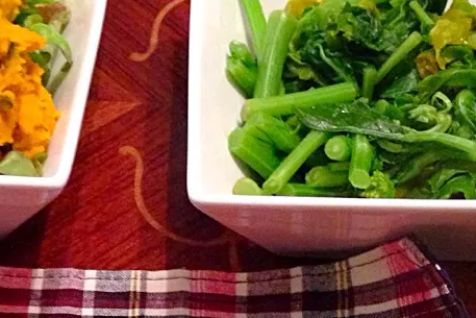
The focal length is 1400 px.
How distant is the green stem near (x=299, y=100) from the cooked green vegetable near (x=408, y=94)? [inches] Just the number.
1.3

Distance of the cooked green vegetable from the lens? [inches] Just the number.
16.8

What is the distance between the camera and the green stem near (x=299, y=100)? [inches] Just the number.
16.5

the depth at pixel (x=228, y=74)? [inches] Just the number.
17.2

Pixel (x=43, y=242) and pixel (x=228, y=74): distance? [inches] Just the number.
3.1

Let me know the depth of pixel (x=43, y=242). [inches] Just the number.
16.5

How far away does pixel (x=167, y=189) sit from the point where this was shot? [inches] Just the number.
16.9

